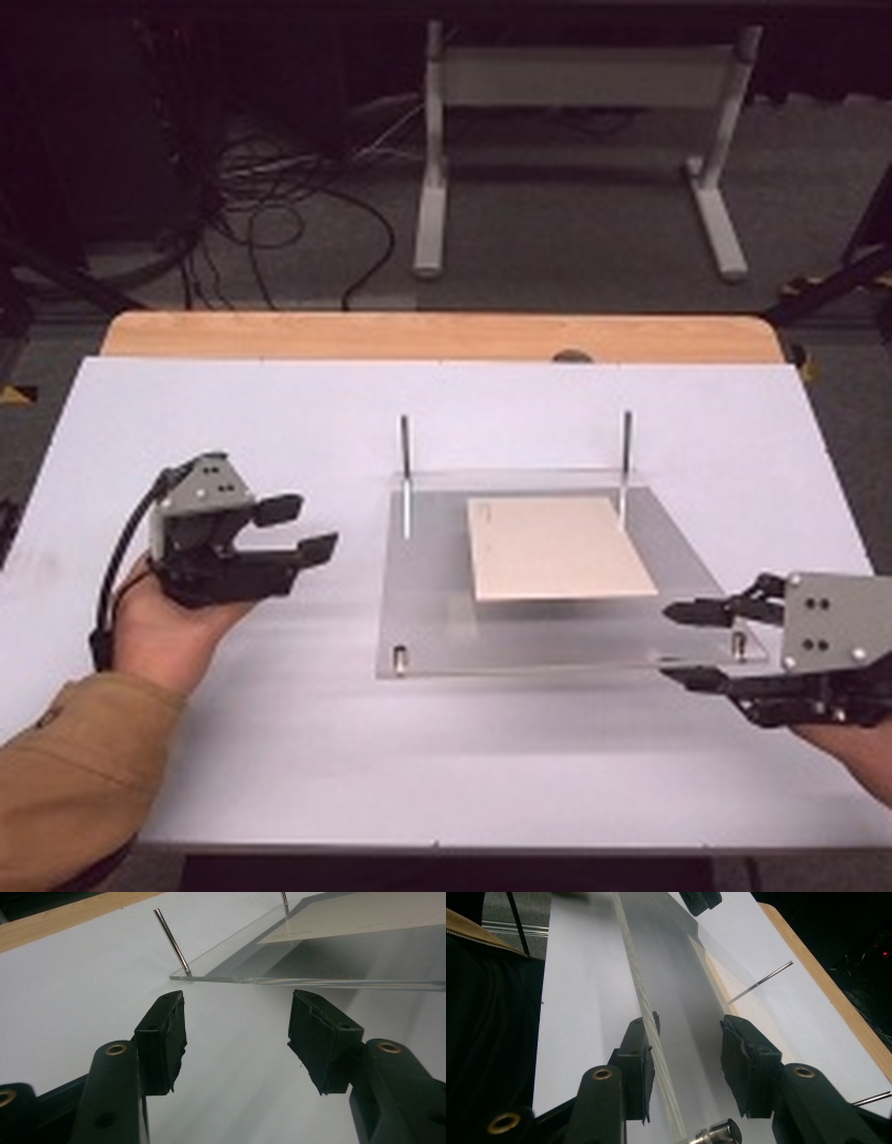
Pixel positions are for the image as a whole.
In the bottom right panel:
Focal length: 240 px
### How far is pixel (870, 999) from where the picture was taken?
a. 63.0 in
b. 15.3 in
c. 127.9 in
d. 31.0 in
a

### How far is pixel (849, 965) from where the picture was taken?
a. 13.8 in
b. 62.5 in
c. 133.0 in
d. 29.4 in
b

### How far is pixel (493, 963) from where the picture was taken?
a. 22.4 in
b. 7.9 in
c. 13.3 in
c

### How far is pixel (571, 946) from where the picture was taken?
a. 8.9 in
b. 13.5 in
b

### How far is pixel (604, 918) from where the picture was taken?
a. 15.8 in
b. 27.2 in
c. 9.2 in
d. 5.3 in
a

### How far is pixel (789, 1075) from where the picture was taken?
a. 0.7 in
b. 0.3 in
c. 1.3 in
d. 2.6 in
d

